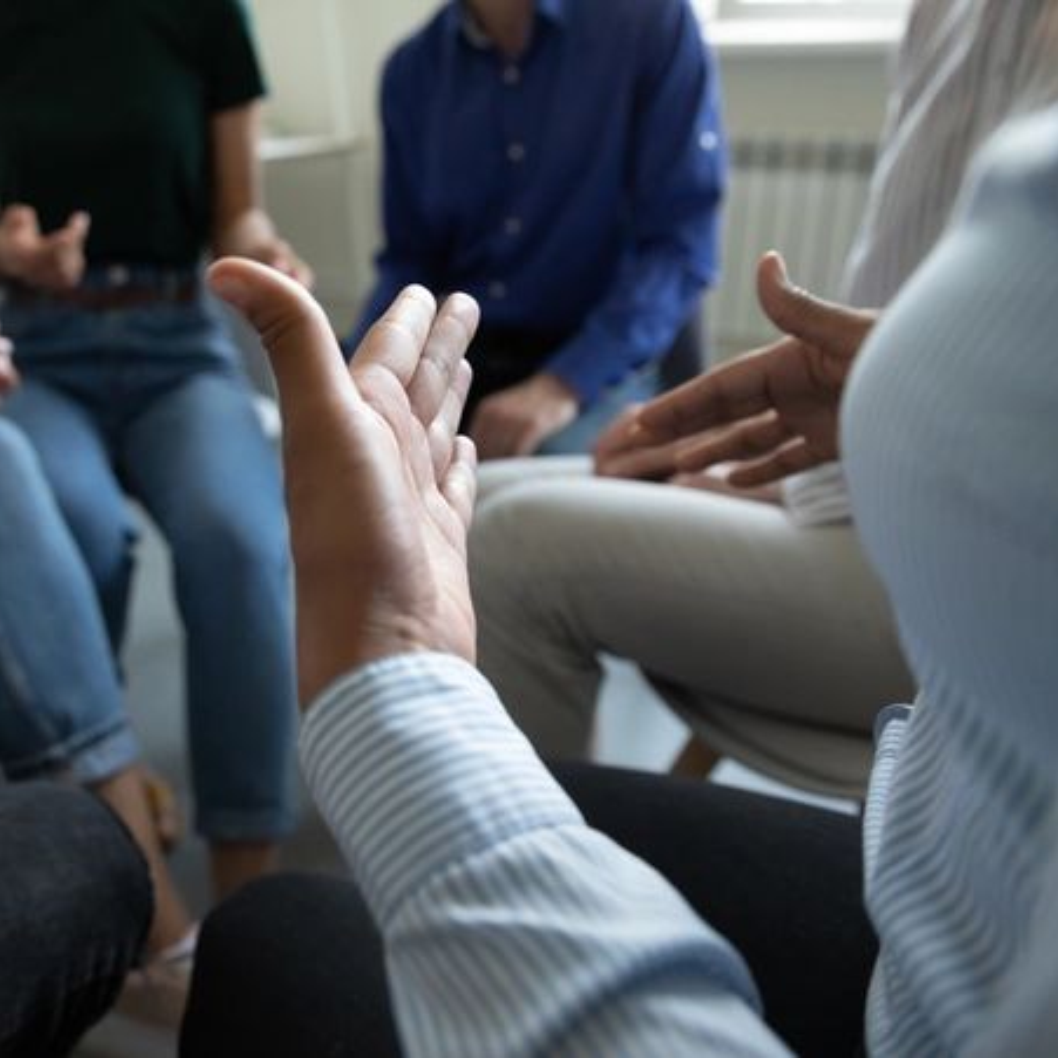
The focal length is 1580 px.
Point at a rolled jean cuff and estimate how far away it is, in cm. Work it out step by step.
Pixel: (80, 756)
Edge pixels: (5, 775), (137, 742)
Span in the image = √((137 - 5)² + (775 - 742)²) = 136 px
Physical span ≈ 13.0 cm
Depth = focal length · physical span / span in the image = 1580 · 13.0 / 136 = 151.0 cm
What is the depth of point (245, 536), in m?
1.674
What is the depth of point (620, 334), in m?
1.893
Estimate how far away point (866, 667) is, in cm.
127.0
